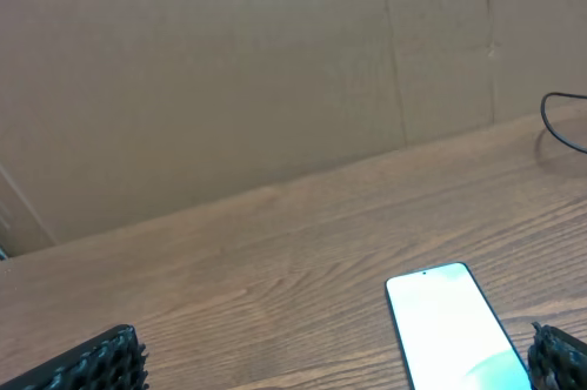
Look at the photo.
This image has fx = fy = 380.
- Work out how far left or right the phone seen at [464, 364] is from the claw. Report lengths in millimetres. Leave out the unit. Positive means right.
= 95
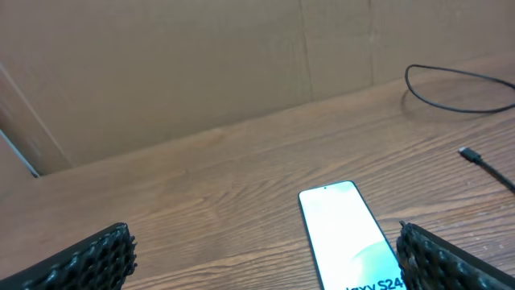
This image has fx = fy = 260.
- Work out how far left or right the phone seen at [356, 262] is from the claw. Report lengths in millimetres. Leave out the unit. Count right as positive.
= 95
